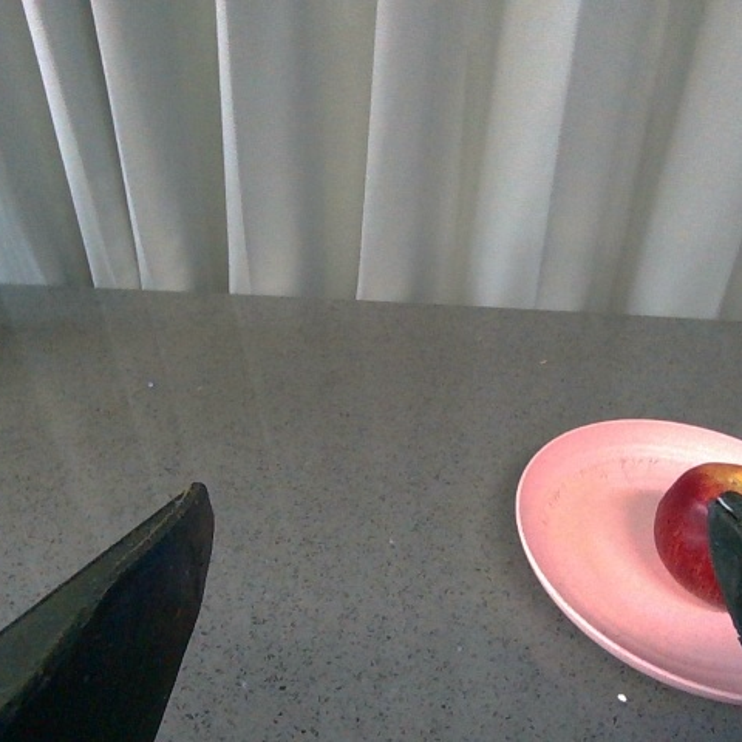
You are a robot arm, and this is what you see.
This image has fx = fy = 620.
what correction lines the end effector up with the apple? horizontal and vertical
(in centimetres) 15.6 right and 18.4 down
What is the distance that the fingertips are from the pink plate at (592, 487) in centimetres? Number only. 38.3
remaining end effector advance to the apple in centimetres? Number only. 19.1
